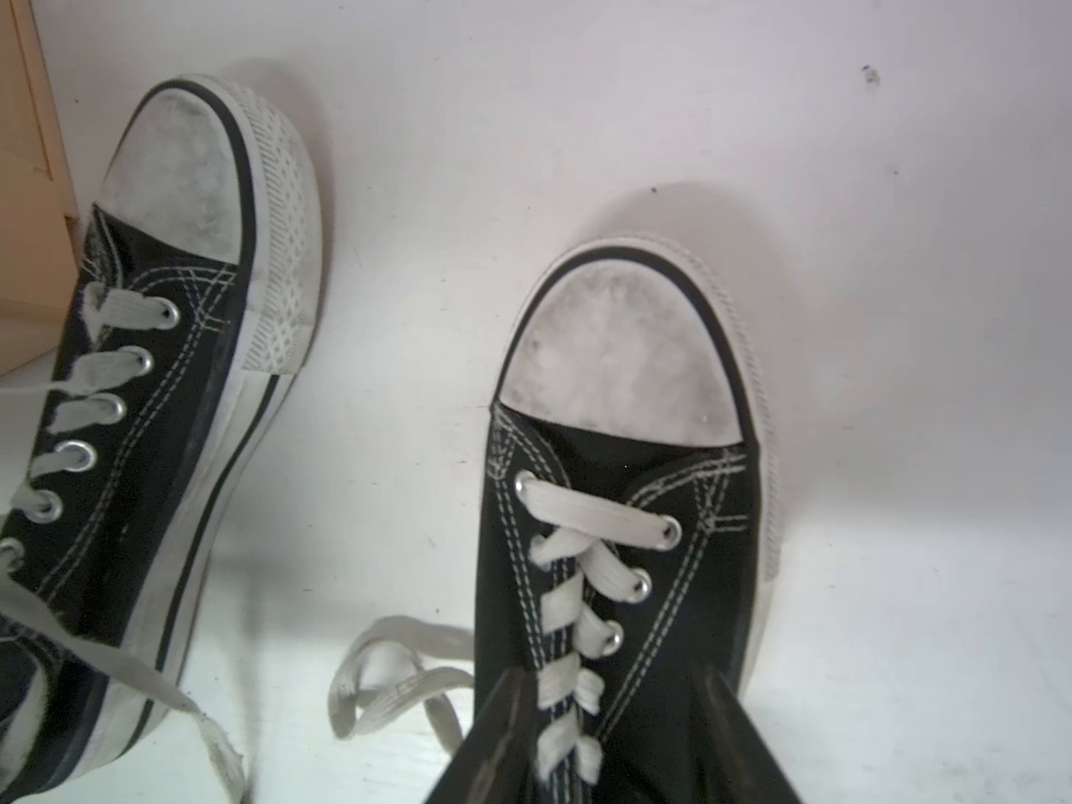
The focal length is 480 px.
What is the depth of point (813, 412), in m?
0.15
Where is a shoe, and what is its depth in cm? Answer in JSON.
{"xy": [189, 329], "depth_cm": 15.7}
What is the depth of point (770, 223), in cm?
15.2
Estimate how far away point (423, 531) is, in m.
0.18
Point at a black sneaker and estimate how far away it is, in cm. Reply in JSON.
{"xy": [628, 524], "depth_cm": 11.8}
